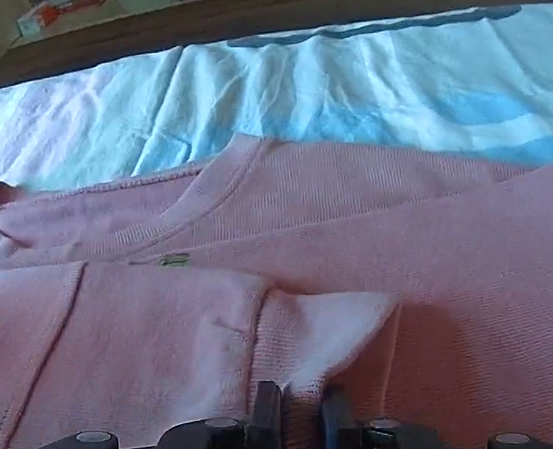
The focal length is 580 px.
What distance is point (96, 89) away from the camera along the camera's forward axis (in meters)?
0.464

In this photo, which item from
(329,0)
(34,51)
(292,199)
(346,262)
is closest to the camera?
(346,262)

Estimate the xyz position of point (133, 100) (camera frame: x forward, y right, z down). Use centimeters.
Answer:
(42.6, -10.8, -9.4)

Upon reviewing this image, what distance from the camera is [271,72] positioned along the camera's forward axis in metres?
0.403

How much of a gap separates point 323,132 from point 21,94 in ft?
1.058

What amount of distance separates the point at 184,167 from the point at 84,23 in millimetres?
2104

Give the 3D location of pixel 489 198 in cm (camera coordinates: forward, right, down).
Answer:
(25.3, 9.6, -1.3)

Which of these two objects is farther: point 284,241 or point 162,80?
point 162,80

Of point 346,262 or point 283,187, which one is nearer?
point 346,262

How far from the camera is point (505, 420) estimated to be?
0.553 feet

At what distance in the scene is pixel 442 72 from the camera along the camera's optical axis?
1.198 feet

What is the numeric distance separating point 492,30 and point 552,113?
0.435 feet

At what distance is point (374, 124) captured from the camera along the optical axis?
331 millimetres

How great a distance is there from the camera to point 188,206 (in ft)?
0.966

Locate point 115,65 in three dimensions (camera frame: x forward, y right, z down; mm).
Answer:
(497, -145, -144)

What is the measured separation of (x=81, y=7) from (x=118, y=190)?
7.041 feet

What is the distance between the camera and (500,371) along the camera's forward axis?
0.184m

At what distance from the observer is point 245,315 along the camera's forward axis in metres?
0.215

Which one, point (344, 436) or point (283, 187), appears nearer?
point (344, 436)

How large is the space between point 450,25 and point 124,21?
1710 millimetres

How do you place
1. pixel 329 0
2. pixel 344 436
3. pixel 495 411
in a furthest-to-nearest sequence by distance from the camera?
pixel 329 0 → pixel 495 411 → pixel 344 436

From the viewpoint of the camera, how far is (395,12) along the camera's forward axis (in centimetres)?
146.9

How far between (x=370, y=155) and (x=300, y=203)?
48 millimetres
